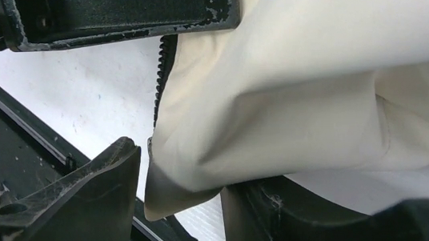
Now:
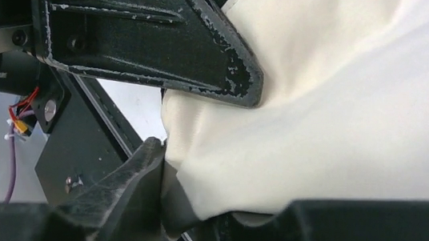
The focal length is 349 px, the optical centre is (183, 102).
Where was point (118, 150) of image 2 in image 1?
[29, 143]
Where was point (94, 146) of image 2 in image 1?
[6, 147]
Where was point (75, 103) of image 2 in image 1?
out of view
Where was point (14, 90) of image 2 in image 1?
out of view
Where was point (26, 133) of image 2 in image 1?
out of view
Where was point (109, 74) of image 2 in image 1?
moved
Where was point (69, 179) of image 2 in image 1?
out of view
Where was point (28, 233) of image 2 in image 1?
on the gripper
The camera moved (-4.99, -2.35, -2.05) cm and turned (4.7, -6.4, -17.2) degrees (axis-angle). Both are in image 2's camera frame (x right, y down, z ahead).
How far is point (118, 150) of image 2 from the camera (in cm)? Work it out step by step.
Same point in image 1: (29, 143)
Lens distortion: small
Corrected for the turn = (29, 143) rotated by (-4.7, 6.4, 17.2) degrees = (63, 129)
Parallax in x = 63 − 118 = -55 px
Pixels from centre = 63 − 183 = -120 px
Depth = (focal length × move right − pixels from centre × move ahead) / parallax = (349 × (-4.99) − (-120) × (-2.05)) / (-55) = (-1741.51 − 246) / (-55) = -1987.51 / (-55) = 36.1 cm
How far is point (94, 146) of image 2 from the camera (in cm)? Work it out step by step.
Same point in image 1: (6, 147)
Lens distortion: small
Corrected for the turn = (6, 147) rotated by (-4.7, 6.4, 17.2) degrees = (42, 126)
Parallax in x = 42 − 94 = -52 px
Pixels from centre = 42 − 183 = -141 px
Depth = (focal length × move right − pixels from centre × move ahead) / parallax = (349 × (-4.99) − (-141) × (-2.05)) / (-52) = (-1741.51 − 289.05) / (-52) = -2030.56 / (-52) = 39.0 cm
